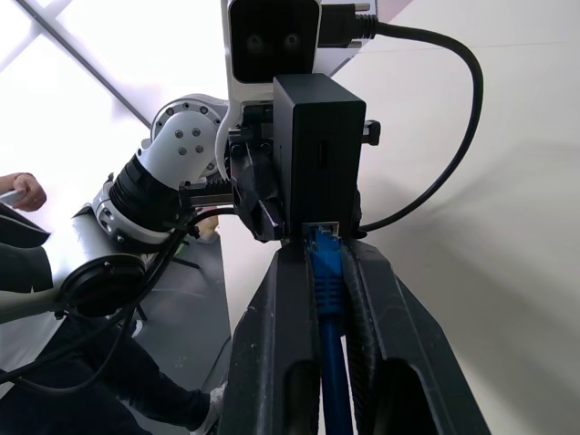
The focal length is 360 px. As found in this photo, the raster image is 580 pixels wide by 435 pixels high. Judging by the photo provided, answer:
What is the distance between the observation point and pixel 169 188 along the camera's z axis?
0.837ft

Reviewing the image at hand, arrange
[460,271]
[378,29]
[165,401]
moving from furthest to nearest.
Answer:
1. [165,401]
2. [460,271]
3. [378,29]

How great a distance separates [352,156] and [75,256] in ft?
0.796

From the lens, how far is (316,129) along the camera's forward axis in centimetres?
9.3

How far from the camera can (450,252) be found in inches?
9.48

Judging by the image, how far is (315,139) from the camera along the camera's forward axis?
94 millimetres

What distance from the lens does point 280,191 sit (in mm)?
114

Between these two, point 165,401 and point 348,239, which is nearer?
point 348,239

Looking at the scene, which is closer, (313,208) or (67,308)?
(313,208)

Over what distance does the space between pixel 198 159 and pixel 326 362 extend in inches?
7.88

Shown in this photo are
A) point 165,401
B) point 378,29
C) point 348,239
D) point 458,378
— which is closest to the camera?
point 458,378

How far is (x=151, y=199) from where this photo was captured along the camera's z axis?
25.5 cm

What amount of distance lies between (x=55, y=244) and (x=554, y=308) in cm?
32.7

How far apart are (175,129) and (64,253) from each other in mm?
128

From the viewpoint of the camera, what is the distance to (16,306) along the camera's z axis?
24.3 centimetres

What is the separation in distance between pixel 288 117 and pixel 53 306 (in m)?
0.259

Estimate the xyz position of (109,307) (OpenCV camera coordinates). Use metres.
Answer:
(-0.141, 0.071, 0.280)

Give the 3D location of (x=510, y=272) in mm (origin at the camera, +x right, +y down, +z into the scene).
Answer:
(127, 31, 207)

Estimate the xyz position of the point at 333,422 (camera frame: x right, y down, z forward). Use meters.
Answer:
(0.009, 0.041, 0.071)

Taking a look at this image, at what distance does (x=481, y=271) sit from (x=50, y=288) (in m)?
0.295

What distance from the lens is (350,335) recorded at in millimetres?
74

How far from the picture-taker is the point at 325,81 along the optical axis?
0.112 metres

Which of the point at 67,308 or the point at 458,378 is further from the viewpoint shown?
the point at 67,308
